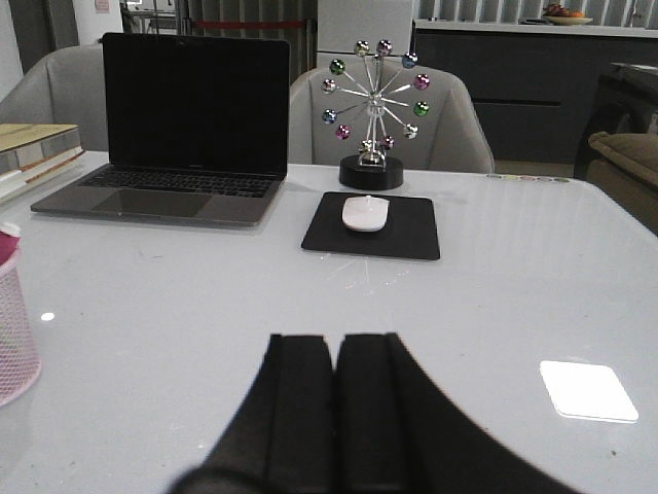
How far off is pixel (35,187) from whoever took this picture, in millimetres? 751
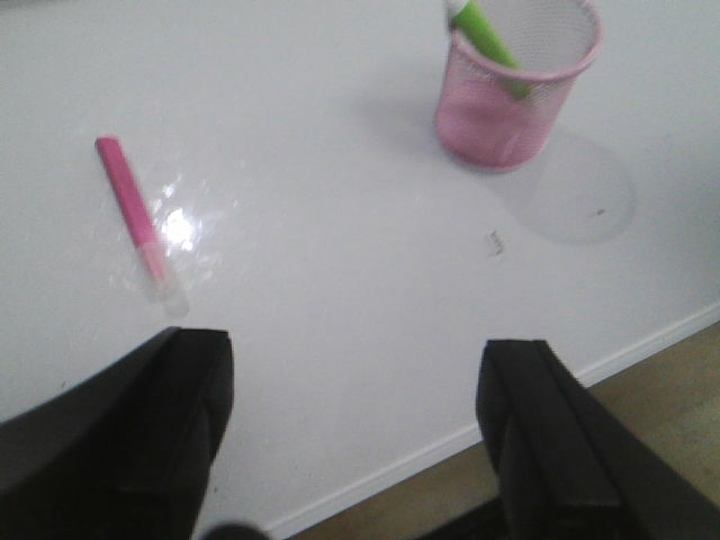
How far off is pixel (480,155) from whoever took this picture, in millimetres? 374
